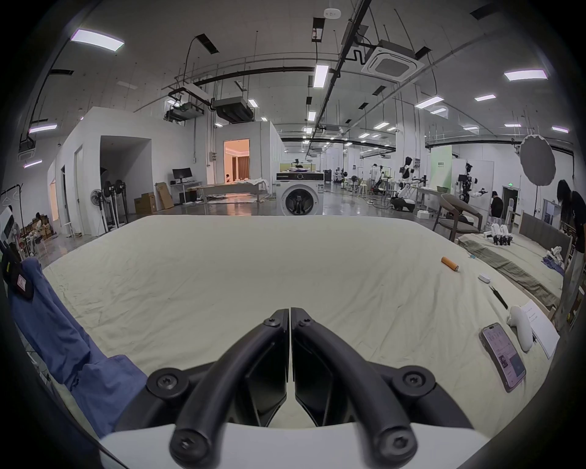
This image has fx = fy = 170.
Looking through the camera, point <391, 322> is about 26.6 cm away.
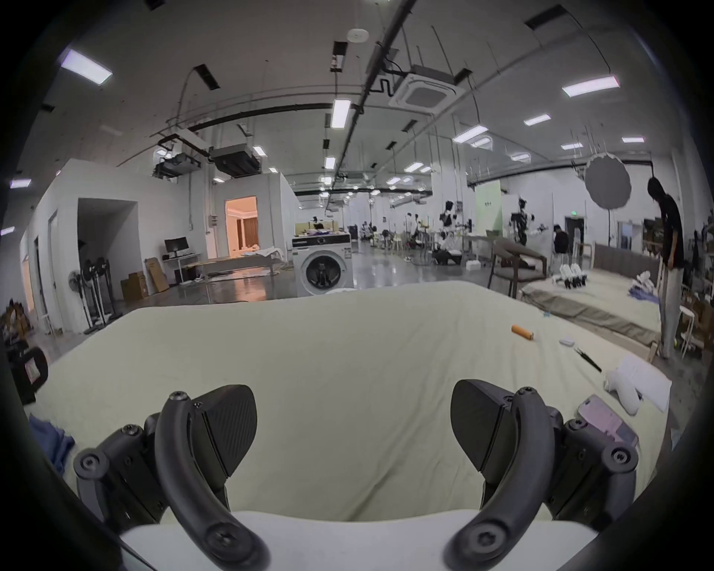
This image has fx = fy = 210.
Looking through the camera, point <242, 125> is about 543.4 cm away.
